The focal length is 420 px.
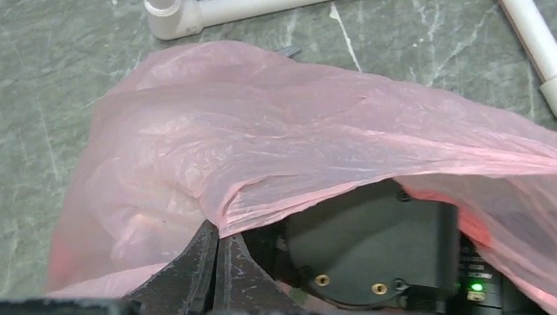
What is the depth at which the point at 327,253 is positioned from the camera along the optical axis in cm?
16.7

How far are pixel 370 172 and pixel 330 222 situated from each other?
1.12 inches

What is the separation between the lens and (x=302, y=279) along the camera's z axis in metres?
0.167

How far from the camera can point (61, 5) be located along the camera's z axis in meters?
0.418

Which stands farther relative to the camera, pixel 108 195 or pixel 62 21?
pixel 62 21

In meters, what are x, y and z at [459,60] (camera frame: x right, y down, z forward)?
(0.189, -0.102, 0.464)

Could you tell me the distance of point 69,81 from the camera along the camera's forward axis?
39.2 cm

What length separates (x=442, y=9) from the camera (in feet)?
1.586

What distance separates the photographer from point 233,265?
98mm

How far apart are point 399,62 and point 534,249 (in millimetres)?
289

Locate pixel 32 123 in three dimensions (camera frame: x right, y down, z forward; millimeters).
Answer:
(-232, -32, 372)

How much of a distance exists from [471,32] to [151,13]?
0.340m

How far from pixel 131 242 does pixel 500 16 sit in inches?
18.90

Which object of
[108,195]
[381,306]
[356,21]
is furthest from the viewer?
[356,21]

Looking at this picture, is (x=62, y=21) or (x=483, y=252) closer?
(x=483, y=252)

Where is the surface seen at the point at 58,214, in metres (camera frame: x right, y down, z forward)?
(-0.196, 0.050, 0.349)

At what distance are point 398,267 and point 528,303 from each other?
0.091 meters

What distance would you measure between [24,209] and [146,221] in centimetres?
23.6

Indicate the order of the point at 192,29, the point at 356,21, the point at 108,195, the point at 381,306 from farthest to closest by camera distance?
the point at 356,21
the point at 192,29
the point at 108,195
the point at 381,306

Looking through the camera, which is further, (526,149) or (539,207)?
(539,207)

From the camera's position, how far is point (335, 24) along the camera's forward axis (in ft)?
1.499

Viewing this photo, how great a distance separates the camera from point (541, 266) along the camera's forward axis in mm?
200

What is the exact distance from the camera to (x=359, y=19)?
46.4cm
